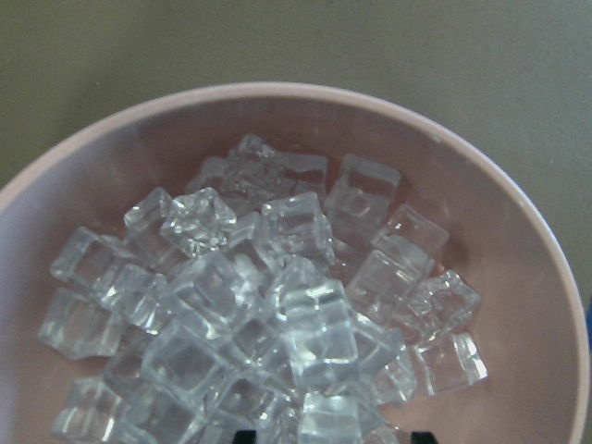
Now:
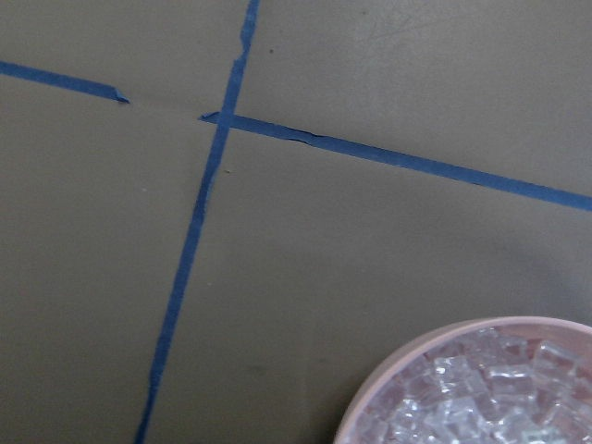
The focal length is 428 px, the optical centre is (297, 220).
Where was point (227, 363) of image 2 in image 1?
out of view
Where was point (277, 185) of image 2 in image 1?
out of view
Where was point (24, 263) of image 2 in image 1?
out of view
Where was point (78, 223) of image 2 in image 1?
out of view
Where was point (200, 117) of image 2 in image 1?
out of view
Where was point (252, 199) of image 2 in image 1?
out of view
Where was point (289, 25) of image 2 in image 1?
out of view
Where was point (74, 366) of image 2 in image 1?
out of view
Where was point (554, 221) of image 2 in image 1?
out of view
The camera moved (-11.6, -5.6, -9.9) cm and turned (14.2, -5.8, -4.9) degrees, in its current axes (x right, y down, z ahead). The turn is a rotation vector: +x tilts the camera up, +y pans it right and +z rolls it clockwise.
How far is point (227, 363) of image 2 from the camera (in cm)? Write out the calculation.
Match in image 1: out of view, so can't triangulate
Estimated depth ≈ 31.0 cm
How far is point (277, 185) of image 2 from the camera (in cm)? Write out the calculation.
Match in image 1: out of view, so can't triangulate
Estimated depth ≈ 31.5 cm
